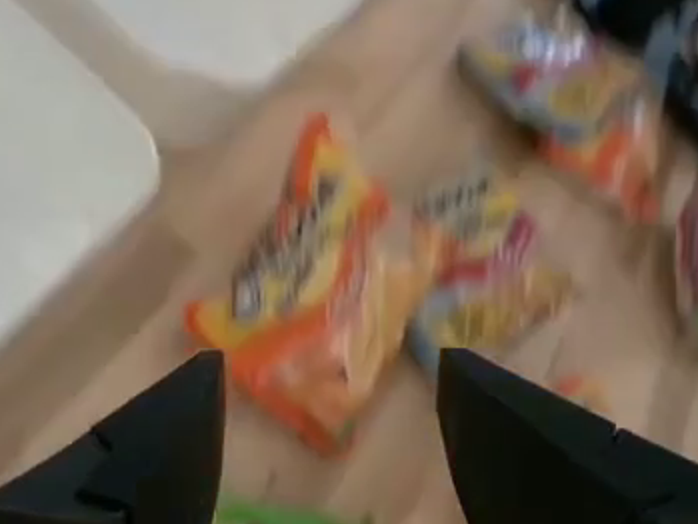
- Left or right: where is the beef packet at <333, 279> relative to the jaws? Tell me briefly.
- Easy: right.
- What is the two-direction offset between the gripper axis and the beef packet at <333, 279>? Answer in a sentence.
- Move the gripper 2.0 centimetres right and 6.0 centimetres down.
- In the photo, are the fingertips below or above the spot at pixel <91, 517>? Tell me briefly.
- In the photo, the fingertips are above the spot at pixel <91, 517>.
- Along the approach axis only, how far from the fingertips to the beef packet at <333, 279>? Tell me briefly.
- About 20.3 centimetres.
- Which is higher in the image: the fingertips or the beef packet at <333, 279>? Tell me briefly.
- The beef packet at <333, 279> is higher in the image.
